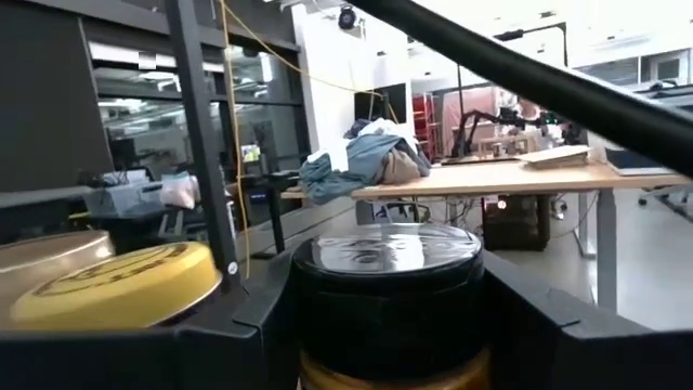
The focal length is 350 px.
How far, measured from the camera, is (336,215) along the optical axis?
4406mm

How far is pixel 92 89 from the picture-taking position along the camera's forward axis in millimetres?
2750

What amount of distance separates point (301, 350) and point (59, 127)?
330.0 centimetres

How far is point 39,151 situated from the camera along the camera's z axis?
95.23 inches

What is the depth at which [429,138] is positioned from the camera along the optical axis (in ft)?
15.997

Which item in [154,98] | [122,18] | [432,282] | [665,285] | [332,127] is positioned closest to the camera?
[432,282]

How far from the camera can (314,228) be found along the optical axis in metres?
4.133

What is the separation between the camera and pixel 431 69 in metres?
4.827

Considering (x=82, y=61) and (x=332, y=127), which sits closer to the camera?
(x=82, y=61)

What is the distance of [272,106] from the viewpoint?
455.6cm

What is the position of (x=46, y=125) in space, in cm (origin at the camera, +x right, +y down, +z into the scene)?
(-218.5, -51.0, 246.7)

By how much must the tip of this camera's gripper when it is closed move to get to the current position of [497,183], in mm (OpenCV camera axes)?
(574, -73, 1315)

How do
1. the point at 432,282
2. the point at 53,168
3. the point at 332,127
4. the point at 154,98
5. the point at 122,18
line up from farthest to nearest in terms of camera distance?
the point at 332,127 > the point at 154,98 > the point at 122,18 > the point at 53,168 > the point at 432,282

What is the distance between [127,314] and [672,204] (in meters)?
4.494

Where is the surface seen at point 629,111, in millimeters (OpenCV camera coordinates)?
(68, -21, 86)

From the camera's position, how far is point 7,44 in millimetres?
2291

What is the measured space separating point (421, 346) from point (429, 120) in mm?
5040

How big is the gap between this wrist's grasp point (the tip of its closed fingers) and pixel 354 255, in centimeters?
3.0

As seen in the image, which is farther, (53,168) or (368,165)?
(53,168)

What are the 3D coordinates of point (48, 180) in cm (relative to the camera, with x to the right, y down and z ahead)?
(-215.6, -11.7, 245.2)

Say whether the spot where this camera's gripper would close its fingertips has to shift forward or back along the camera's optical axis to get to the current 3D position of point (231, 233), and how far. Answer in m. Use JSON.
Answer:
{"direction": "forward", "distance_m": 0.200}

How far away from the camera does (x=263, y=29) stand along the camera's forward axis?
4315 millimetres

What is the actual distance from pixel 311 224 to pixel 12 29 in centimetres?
296.5

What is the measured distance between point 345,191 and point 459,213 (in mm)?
1961

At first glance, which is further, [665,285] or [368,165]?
[665,285]

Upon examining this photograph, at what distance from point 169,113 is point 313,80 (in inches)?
71.60

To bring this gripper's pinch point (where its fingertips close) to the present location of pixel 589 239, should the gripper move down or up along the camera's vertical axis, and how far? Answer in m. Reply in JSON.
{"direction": "down", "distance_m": 0.321}
